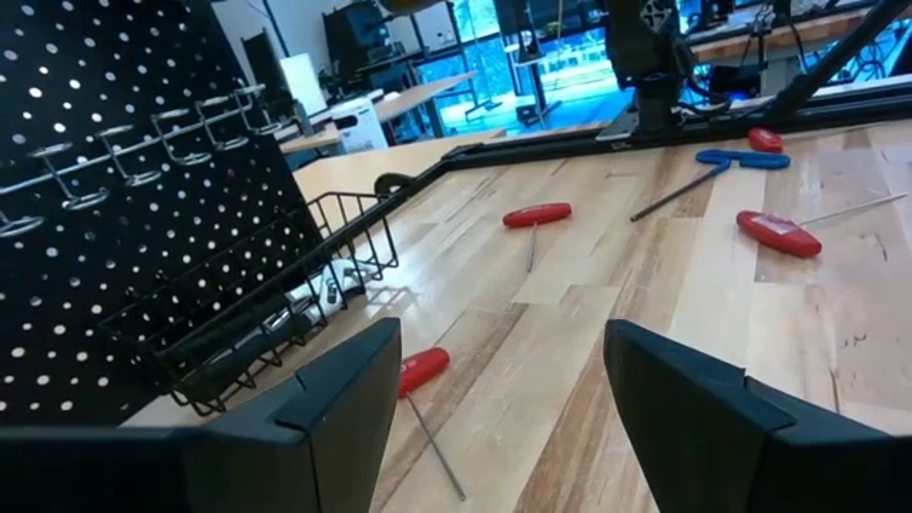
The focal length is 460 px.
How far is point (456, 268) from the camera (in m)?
0.49
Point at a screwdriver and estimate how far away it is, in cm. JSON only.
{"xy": [777, 232], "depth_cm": 35.0}
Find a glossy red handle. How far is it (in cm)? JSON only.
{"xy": [549, 213], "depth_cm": 52.0}
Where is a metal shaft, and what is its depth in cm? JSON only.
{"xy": [445, 463], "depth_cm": 27.1}
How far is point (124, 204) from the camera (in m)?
0.37
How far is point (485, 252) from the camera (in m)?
0.50
